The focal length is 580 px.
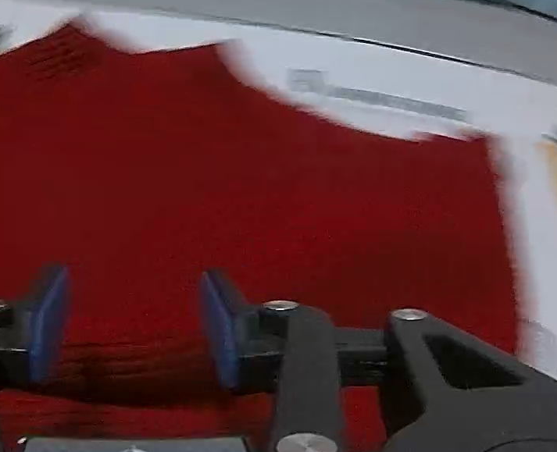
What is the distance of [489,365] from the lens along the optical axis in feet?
0.285

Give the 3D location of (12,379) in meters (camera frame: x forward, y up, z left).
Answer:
(0.085, -0.026, 0.041)

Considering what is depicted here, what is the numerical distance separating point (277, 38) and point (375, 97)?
0.098 metres

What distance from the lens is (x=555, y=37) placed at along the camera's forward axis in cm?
52.9

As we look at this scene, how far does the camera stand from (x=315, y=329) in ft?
0.313

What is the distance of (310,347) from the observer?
0.291 feet

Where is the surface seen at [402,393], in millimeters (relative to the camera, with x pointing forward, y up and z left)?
(85, -25, -19)

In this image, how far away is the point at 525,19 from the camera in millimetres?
542

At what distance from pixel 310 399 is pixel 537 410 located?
0.031 m

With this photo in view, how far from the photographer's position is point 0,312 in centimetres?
9.1

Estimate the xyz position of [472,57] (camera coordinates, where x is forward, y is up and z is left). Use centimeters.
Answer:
(47.7, 13.8, -17.5)

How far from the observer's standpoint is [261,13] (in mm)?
474

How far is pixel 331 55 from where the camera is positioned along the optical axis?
44.6 cm

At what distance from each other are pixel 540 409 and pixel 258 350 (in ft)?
0.152

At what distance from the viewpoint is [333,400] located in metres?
0.074
